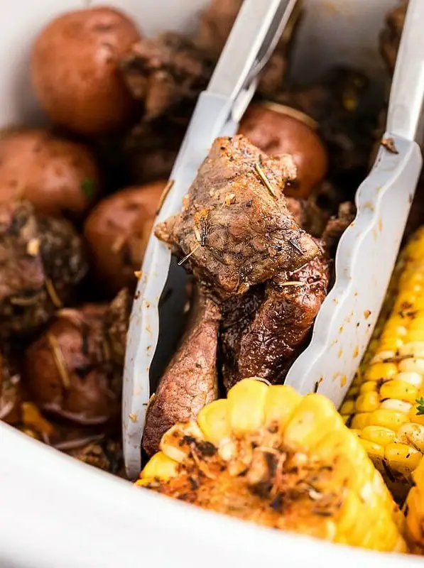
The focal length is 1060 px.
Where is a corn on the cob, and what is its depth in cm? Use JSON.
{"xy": [279, 468], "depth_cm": 21.8}
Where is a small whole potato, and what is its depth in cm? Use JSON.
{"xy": [84, 70], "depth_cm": 34.2}
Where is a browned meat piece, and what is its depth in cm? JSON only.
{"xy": [238, 221], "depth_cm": 24.8}
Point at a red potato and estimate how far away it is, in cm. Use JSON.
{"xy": [79, 364], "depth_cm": 31.7}
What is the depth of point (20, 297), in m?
0.317
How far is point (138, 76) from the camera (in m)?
0.340
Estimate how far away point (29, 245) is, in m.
0.318
